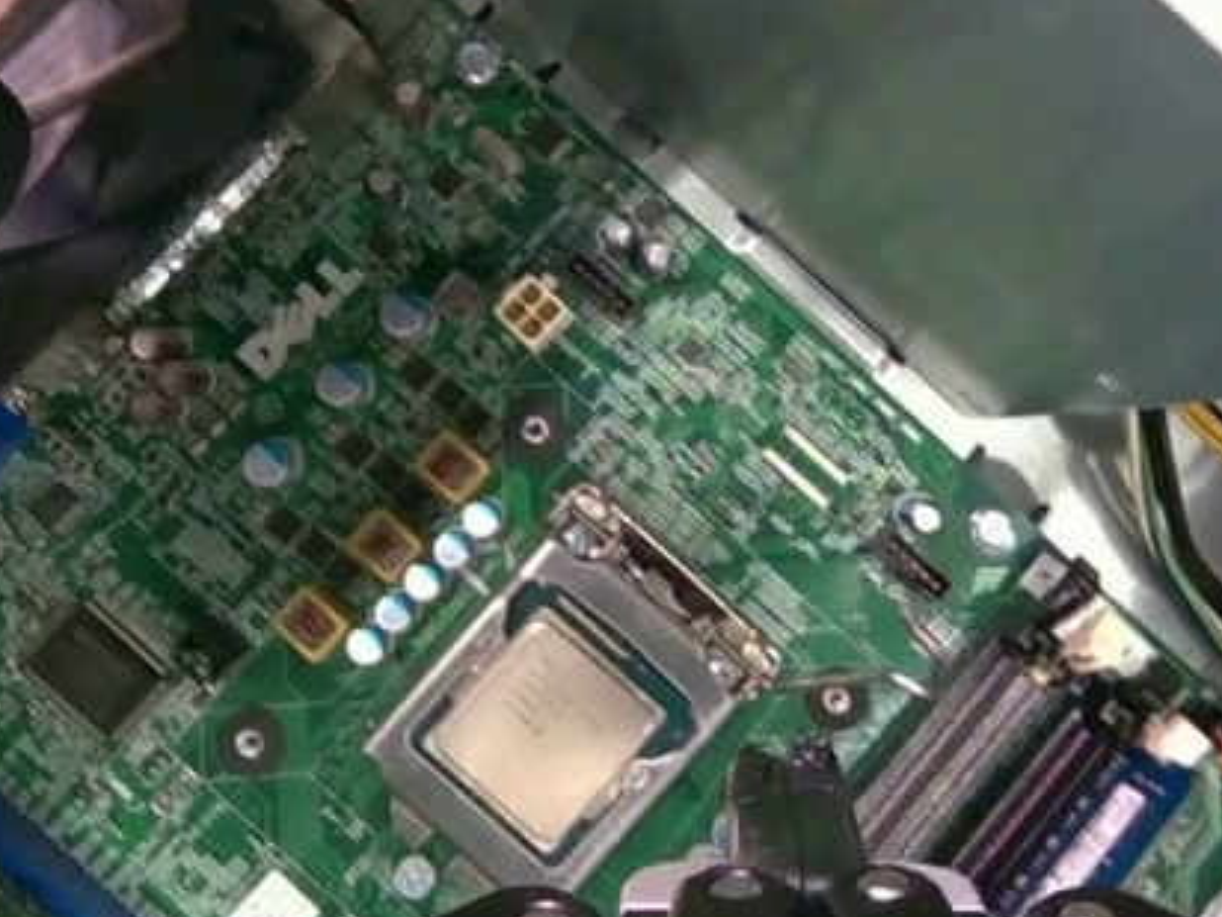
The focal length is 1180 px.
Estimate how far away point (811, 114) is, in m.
0.162
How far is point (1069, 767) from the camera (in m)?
0.213
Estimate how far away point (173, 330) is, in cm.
21.5
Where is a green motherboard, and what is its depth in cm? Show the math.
Location: (428, 387)
Edges: (135, 916), (733, 258)
Apparent span = √((733 − 135)² + (916 − 258)²) = 889 px
Physical span ≈ 16.0 cm
Distance = focal length × physical span / apparent span = 1180 × 16.0 / 889 = 21.2 cm
